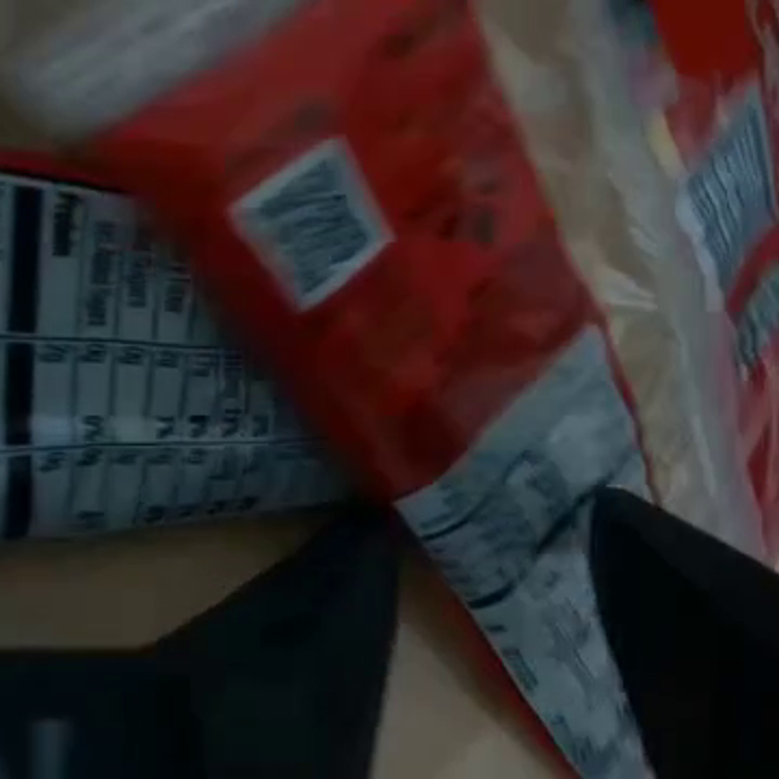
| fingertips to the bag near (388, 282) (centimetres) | left: 2, up: 4 and back: 2 |
